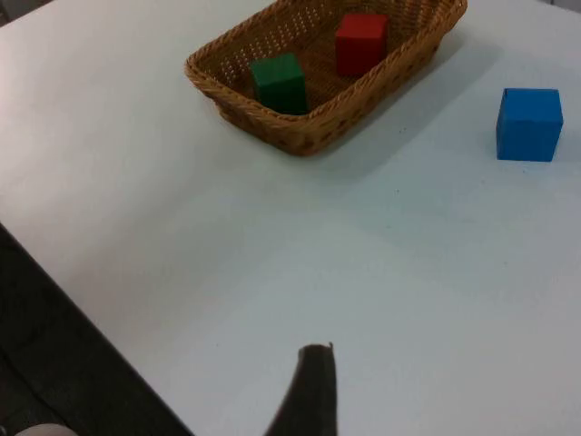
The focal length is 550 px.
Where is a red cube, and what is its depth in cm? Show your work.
Pixel: (360, 42)
Edges: (335, 45), (386, 46)
Size in the image = sqrt((386 - 335)^2 + (46 - 45)^2) = 51 px
Physical size ≈ 5.6 cm
Distance = focal length * physical size / size in the image = 550 * 5.6 / 51 = 60.4 cm
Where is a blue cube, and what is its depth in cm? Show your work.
Pixel: (528, 125)
Edges: (528, 161), (531, 88)
Size in the image = sqrt((531 - 528)^2 + (161 - 88)^2) = 73 px
Physical size ≈ 6.8 cm
Distance = focal length * physical size / size in the image = 550 * 6.8 / 73 = 51.2 cm
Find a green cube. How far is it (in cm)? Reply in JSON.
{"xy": [278, 84], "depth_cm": 56.4}
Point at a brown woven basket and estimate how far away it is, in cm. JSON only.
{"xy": [272, 127], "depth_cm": 52.2}
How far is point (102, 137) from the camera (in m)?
0.641
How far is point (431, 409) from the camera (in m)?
0.396
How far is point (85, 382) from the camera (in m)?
1.237
